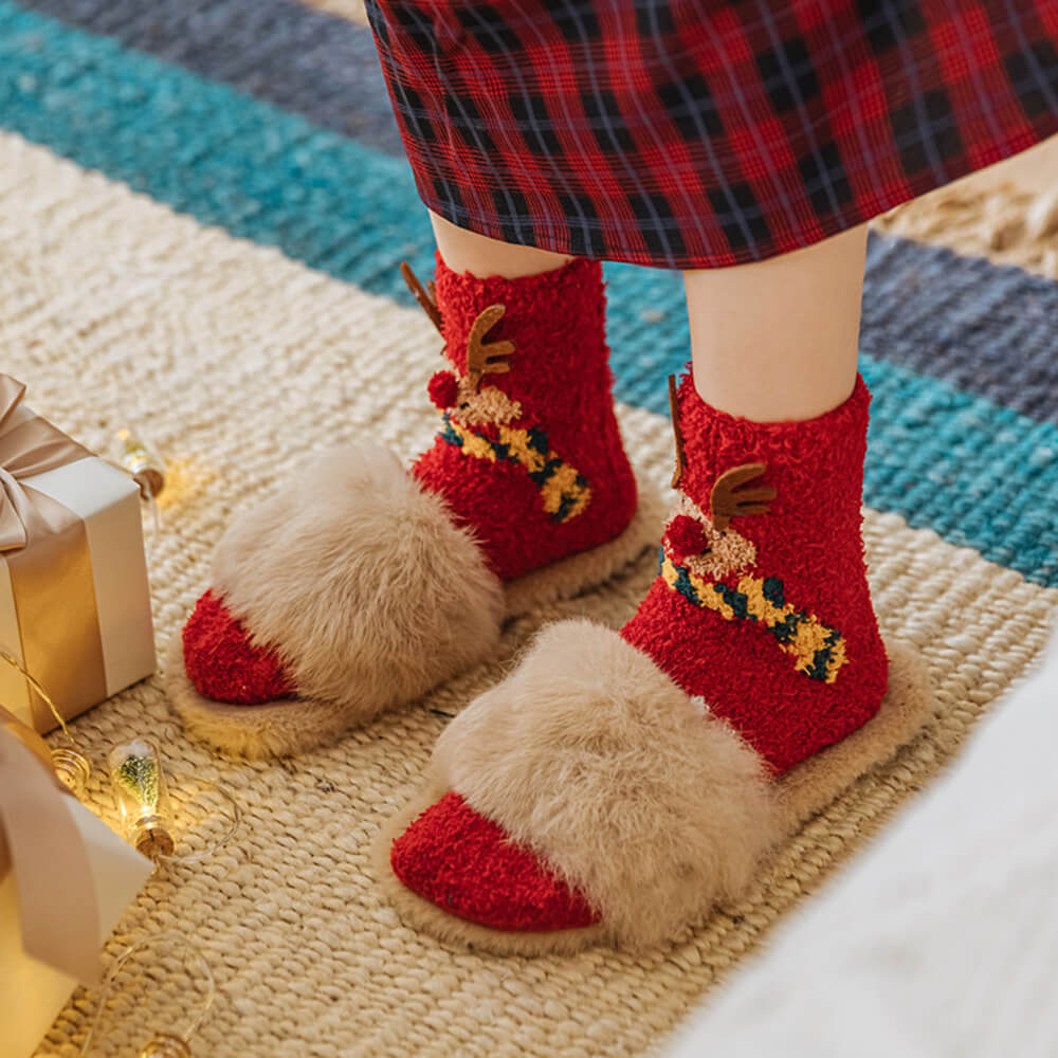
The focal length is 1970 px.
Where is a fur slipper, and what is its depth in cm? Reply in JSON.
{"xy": [607, 803], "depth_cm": 76.8}
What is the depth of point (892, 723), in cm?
85.5
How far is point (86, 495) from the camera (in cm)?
84.2
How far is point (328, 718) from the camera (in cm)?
87.1
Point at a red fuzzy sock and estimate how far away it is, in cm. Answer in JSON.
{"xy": [770, 578], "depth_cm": 79.7}
